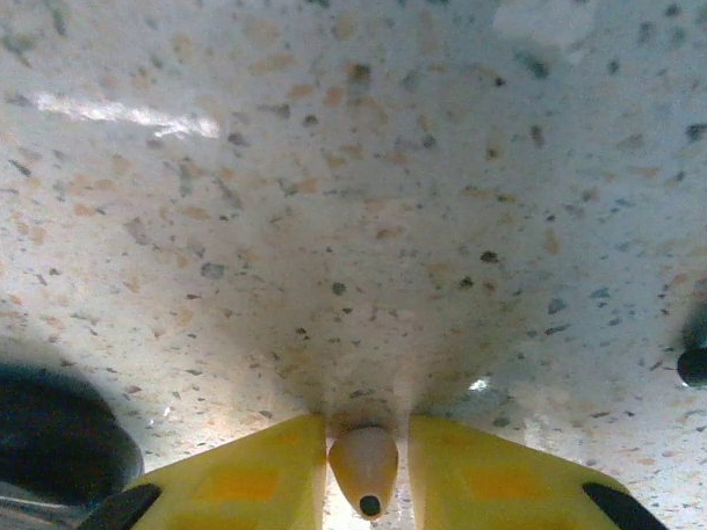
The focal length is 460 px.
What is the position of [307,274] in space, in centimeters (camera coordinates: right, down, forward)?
(-0.6, 0.1, 6.3)

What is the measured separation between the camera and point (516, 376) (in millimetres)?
77

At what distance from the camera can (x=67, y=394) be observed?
0.087 m

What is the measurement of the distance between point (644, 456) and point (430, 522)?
0.057m

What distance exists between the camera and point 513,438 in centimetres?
9.2

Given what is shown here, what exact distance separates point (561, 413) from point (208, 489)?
2.48 inches

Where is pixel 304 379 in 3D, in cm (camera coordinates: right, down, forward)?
(-0.9, 2.1, 8.2)

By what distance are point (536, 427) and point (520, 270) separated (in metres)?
0.044

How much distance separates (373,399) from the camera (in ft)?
0.278

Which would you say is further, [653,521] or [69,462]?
[69,462]

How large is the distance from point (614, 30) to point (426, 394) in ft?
0.206

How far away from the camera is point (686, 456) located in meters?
0.093

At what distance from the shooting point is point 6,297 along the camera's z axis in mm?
71

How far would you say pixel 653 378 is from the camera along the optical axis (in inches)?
2.96

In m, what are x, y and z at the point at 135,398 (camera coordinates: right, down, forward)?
(-0.043, 0.026, 0.090)

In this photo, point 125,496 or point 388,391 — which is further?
point 388,391

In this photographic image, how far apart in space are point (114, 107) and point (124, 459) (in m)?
0.072

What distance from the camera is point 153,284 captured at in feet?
0.219

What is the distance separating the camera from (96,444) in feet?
0.277

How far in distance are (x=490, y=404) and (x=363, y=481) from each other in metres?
0.028

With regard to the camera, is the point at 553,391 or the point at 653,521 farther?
the point at 553,391
